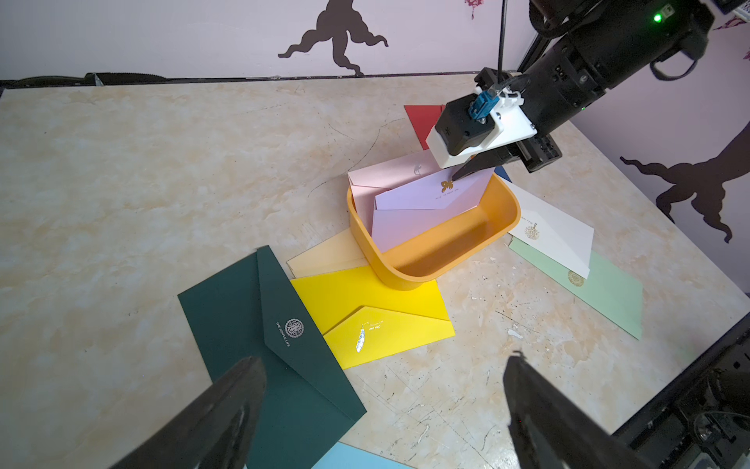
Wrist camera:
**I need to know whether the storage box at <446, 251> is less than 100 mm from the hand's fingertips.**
no

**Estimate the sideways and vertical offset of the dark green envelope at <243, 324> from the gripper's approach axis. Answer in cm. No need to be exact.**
You'd move 15 cm left and 14 cm down.

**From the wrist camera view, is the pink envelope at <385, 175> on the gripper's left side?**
no

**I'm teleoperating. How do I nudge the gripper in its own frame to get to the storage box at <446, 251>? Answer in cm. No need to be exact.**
It's 10 cm right, 13 cm down and 28 cm forward.

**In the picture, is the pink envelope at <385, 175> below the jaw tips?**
No.

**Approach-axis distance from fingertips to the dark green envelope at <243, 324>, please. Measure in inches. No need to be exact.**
That'd be 6 in.

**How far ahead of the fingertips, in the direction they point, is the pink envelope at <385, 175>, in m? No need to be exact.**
Around 0.28 m forward.

